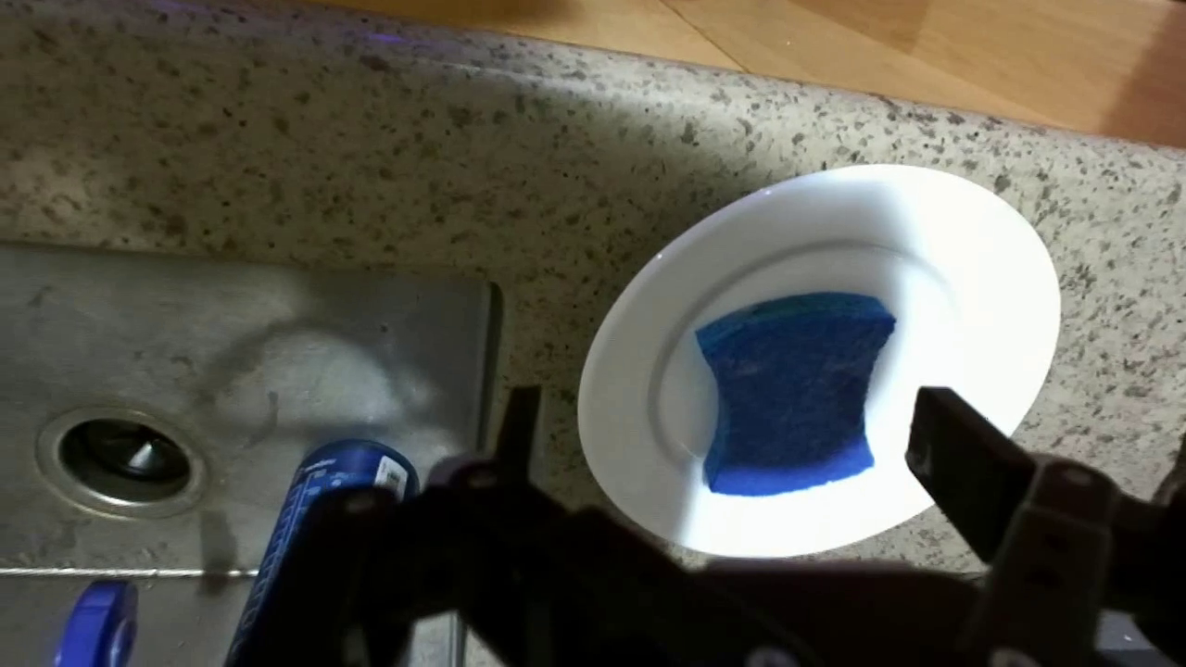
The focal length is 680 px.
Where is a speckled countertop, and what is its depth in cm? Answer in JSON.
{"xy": [306, 176], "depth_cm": 24.3}
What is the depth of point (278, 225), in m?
0.252
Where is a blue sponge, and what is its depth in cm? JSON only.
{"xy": [792, 399], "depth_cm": 32.0}
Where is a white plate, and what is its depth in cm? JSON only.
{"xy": [982, 279], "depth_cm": 29.9}
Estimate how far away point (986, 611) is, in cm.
7.6
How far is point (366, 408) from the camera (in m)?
0.499
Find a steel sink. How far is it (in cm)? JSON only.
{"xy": [214, 306], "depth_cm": 44.2}
